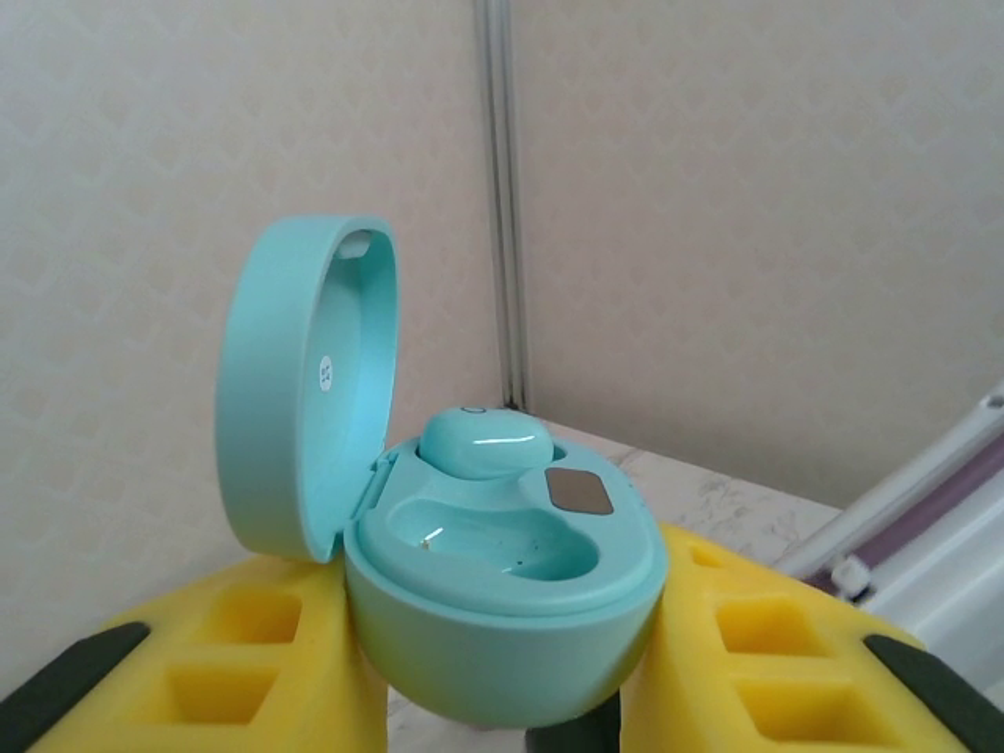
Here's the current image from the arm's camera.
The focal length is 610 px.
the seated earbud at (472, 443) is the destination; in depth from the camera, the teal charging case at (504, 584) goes farther
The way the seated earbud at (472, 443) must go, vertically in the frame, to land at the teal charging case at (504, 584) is down.
